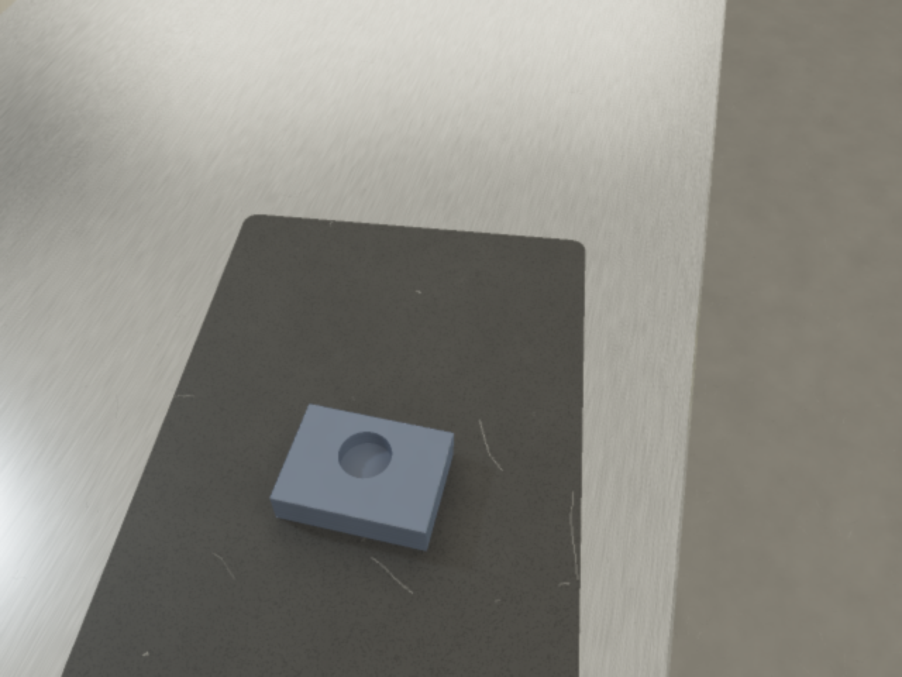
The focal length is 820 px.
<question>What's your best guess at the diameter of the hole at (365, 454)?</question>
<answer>approx. 2.8 cm</answer>
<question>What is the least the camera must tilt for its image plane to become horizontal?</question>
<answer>approx. 39 degrees</answer>
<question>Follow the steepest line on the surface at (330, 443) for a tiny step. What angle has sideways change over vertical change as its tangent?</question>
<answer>approx. 90 degrees</answer>
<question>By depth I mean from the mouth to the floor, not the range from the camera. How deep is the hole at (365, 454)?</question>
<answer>approx. 1.1 cm</answer>
